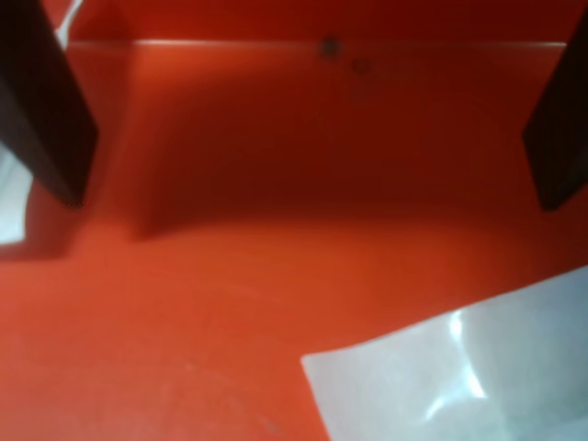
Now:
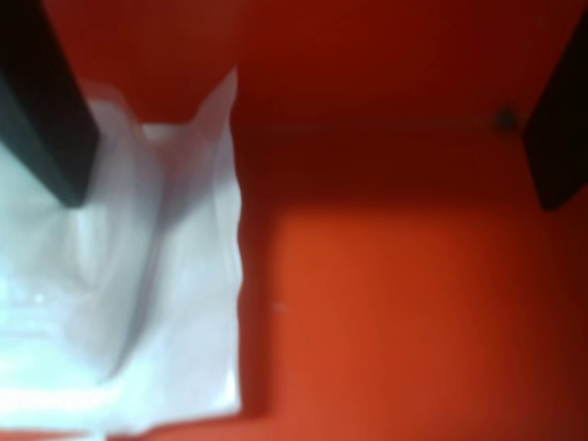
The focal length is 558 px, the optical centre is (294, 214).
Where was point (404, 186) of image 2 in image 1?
[227, 96]
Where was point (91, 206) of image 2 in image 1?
out of view
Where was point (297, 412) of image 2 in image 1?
[84, 259]
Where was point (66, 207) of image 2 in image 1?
out of view
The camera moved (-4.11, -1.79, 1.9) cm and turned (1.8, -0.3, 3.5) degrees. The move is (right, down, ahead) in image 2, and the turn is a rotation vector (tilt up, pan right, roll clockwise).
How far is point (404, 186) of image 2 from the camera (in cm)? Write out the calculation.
Same point in image 1: (227, 96)
Lens distortion: small
With the camera's turn undone = (227, 96) rotated by (-1.8, 0.3, -3.5) degrees = (224, 118)
Disparity in x = 224 − 404 = -180 px
Pixels from centre = 224 − 294 = -70 px
Depth = (focal length × move right − pixels from centre × move ahead) ÷ disparity = (558 × (-4.11) − (-70) × 1.9) ÷ (-180) = (-2293.38 − (-133)) ÷ (-180) = -2160.38 ÷ (-180) = 12.0 cm
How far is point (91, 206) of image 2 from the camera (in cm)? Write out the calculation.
Same point in image 1: out of view, so can't triangulate
Depth ≈ 10.3 cm
